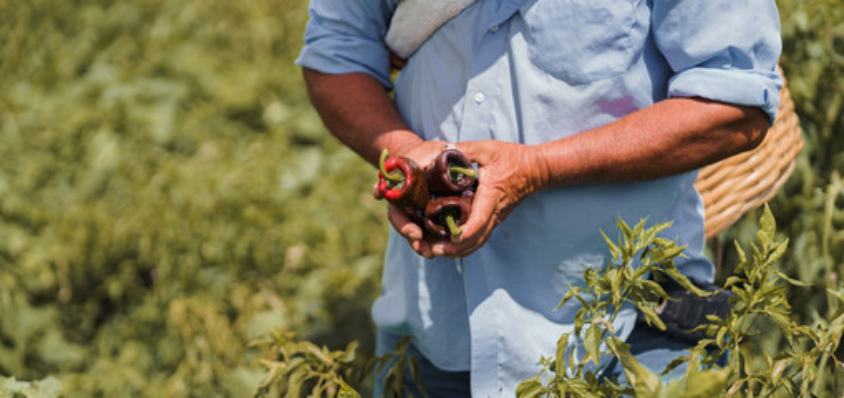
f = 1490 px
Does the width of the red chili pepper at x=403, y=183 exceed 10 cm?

no

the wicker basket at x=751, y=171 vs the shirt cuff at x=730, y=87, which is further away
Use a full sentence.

Out of the wicker basket at x=751, y=171 and the shirt cuff at x=730, y=87, the one further from the camera is the wicker basket.

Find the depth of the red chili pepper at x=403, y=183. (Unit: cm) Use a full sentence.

The red chili pepper at x=403, y=183 has a depth from the camera of 168 cm.

